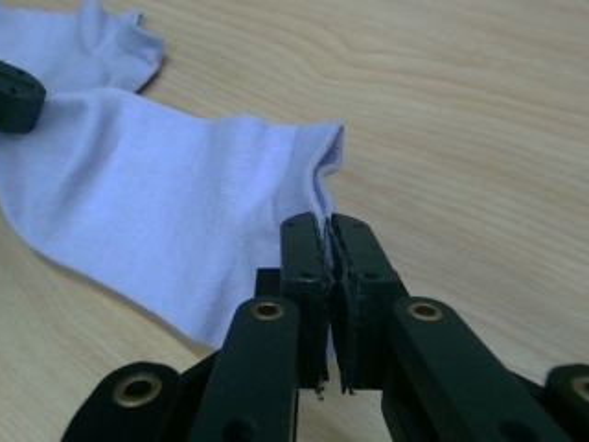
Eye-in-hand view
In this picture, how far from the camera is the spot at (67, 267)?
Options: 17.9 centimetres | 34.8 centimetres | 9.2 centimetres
17.9 centimetres
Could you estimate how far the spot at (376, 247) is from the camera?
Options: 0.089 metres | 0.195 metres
0.089 metres
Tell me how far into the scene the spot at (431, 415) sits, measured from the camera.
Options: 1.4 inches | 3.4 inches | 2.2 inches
2.2 inches
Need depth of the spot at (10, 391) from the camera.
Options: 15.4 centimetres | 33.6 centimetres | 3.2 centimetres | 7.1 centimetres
15.4 centimetres
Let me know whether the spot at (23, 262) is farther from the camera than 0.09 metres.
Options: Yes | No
Yes
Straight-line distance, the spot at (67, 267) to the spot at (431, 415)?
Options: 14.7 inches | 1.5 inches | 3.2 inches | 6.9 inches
6.9 inches
